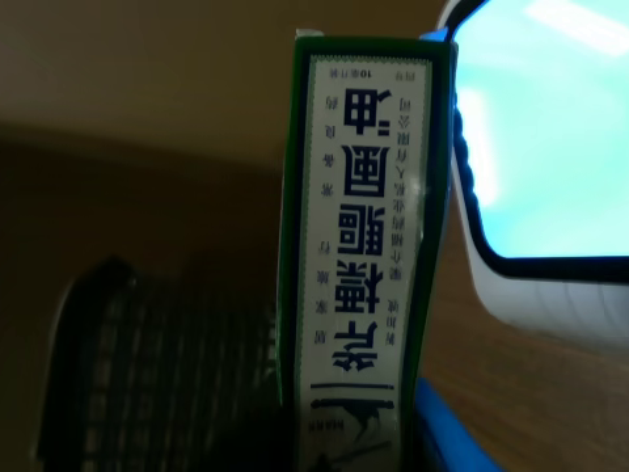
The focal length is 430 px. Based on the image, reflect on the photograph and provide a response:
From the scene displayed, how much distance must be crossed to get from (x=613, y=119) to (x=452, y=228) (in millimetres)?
187

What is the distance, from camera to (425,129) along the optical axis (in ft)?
0.229

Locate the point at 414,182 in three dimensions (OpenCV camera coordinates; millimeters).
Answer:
(17, -9, 70)

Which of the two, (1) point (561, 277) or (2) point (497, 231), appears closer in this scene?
(1) point (561, 277)

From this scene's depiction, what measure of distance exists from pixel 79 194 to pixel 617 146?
795 mm

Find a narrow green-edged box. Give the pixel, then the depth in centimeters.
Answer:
(359, 236), 7.1 centimeters

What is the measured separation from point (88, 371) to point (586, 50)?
0.501 metres

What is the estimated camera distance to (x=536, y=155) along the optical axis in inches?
4.00

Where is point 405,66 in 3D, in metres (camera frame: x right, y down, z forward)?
(0.015, -0.028, 0.070)

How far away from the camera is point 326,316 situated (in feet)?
0.237

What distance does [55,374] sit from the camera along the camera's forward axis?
440mm

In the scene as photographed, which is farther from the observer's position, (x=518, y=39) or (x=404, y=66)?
(x=518, y=39)

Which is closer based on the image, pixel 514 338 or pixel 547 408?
pixel 547 408

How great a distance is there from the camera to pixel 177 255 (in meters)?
0.761

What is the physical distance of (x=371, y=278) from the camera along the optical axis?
0.233 feet

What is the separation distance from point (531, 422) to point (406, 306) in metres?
0.156

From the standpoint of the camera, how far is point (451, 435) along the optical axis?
0.063 meters

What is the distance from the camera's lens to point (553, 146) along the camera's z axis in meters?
0.096
